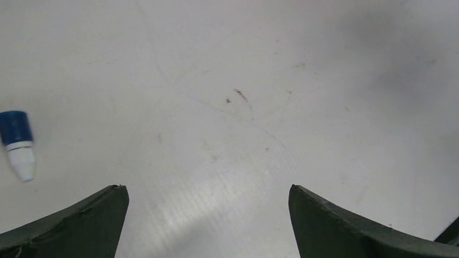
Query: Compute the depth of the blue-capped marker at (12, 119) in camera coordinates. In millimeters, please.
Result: 201 millimeters.
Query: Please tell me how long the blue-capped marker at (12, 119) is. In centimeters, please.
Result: 5.2 centimeters.
